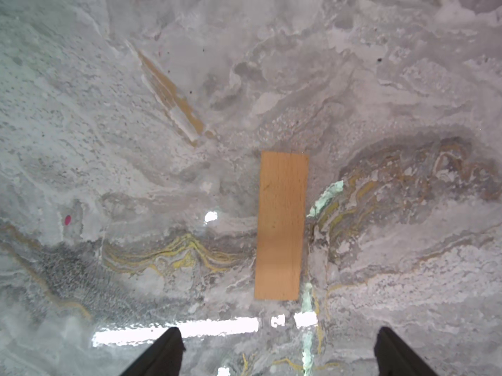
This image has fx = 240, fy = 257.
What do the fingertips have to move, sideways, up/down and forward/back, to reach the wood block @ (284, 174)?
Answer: About 0.3 cm to the right, 4.7 cm up and 5.3 cm forward.
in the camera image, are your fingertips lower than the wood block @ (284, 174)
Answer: Yes.
